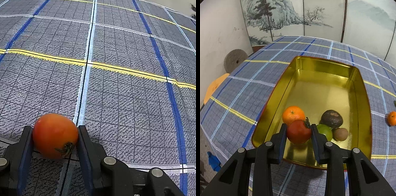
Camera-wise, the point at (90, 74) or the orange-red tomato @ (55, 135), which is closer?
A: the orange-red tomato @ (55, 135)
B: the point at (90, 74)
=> A
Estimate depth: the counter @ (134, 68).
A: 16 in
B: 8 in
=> B
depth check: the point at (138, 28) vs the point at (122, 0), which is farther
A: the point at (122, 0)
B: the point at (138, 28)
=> A
